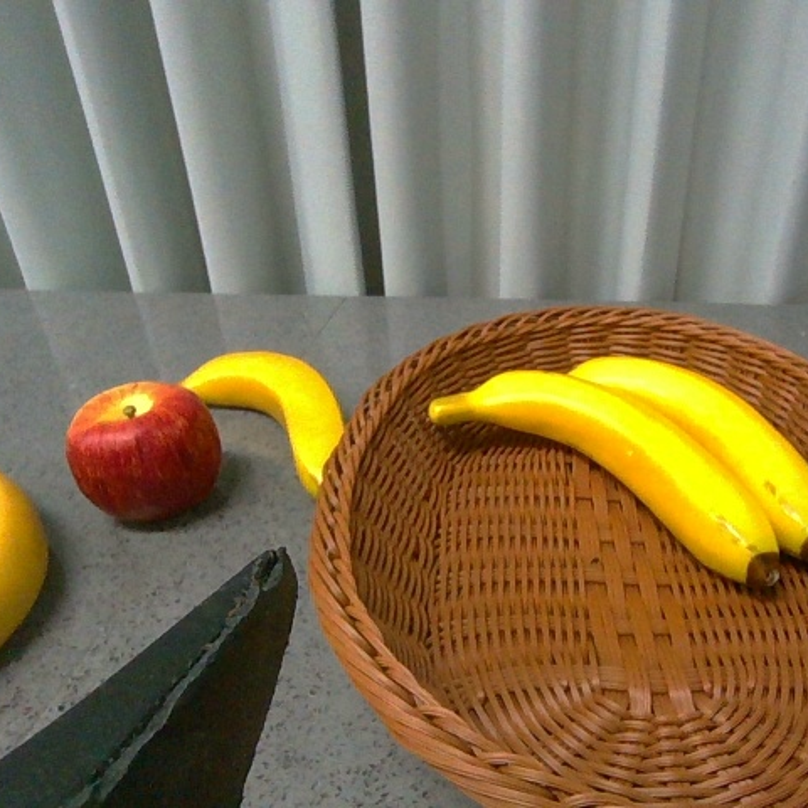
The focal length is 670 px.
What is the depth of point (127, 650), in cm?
28.3
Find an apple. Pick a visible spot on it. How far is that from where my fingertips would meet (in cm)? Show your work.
Where the fingertips would meet: at (543, 562), depth ≈ 10.0 cm
Apple: at (143, 438), depth ≈ 32.4 cm
Ahead = object depth - fingertip depth = 32.4 - 10.0 = 22.4 cm
Right of the fingertips ≈ -17.7 cm
Down from the fingertips ≈ -1.0 cm
Straight-line distance = sqrt(ahead^2 + right^2 + down^2) = sqrt(22.4^2 + (-17.7)^2 + (-1.0)^2) = 28.6 cm
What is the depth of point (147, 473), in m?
0.327
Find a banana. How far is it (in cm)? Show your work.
Location: (667, 470)
Edge pixels: (482, 384), (775, 539)
Span in pixels = sqrt((775 - 482)^2 + (539 - 384)^2) = 331 px
Actual span ≈ 16.9 cm
Depth = focal length * actual span / span in pixels = 670 * 16.9 / 331 = 34.2 cm
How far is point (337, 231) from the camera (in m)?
0.633
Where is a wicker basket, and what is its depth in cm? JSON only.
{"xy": [529, 632], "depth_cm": 27.6}
